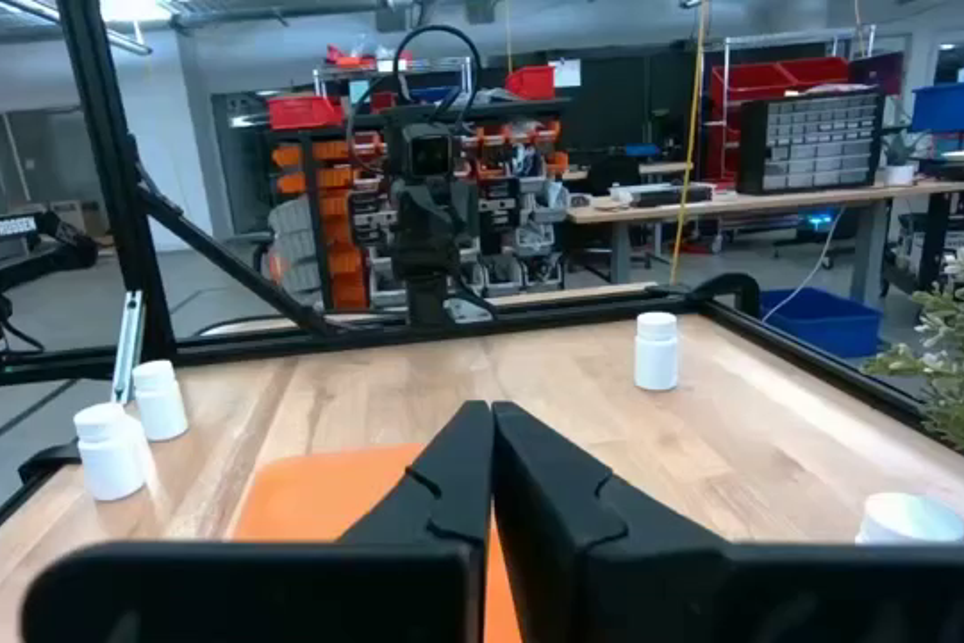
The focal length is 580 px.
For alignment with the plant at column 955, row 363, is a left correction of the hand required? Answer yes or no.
no
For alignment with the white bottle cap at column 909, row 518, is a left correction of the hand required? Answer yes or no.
no
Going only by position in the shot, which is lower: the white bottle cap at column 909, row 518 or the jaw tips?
the white bottle cap at column 909, row 518
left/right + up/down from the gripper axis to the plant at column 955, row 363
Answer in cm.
right: 22.0 cm; down: 4.8 cm
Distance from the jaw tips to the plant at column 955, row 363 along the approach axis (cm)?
13.2 cm
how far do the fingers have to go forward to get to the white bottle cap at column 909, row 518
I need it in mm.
118 mm
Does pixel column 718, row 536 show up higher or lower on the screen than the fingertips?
lower
